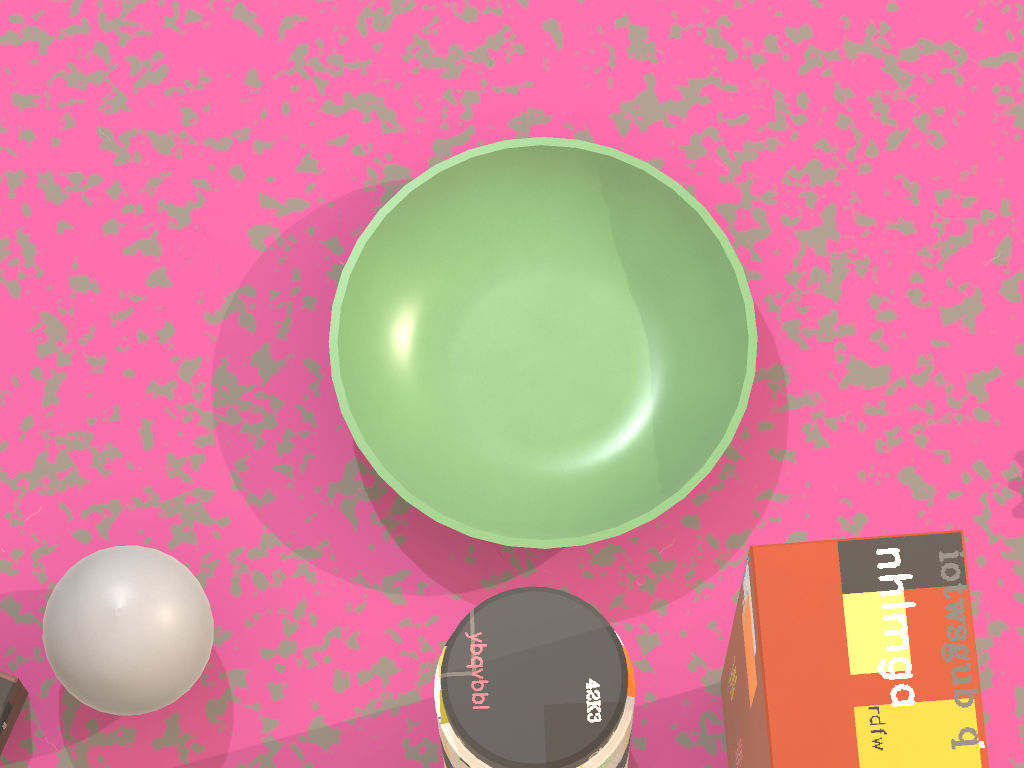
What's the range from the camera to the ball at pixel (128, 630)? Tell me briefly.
Depth: 127 cm.
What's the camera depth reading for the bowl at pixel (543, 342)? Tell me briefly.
Close to 135 cm.
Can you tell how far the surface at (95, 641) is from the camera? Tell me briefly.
Roughly 127 cm.
